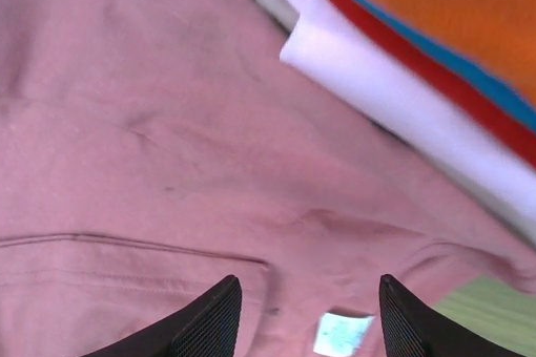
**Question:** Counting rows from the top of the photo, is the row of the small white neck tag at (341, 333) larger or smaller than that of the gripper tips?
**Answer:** larger

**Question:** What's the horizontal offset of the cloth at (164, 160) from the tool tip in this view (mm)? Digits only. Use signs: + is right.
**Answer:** -67

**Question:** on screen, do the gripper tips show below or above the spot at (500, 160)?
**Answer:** below

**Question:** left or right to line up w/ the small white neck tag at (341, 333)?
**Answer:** right

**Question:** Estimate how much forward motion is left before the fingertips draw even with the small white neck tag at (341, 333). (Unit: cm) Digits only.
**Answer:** 2.7

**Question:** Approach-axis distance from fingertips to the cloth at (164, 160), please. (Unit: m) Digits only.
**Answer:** 0.066

